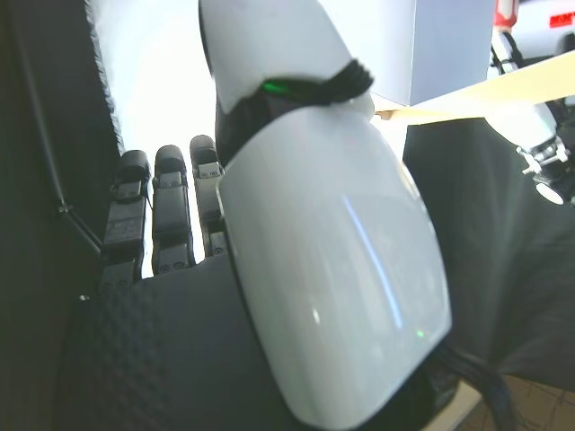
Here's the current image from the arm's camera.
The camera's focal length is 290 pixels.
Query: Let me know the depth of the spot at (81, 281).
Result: 0.349m
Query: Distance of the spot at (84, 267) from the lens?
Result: 0.353m
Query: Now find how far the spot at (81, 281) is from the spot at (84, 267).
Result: 0.018m
